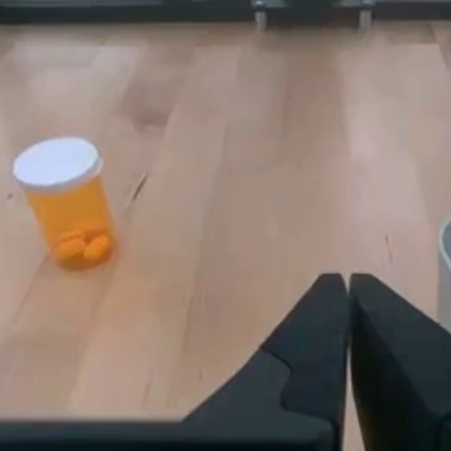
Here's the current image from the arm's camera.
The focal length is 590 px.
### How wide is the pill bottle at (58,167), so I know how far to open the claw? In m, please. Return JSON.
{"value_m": 0.039}

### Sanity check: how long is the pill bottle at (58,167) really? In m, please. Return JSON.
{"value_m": 0.076}

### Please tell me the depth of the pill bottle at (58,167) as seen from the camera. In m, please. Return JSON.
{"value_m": 0.316}

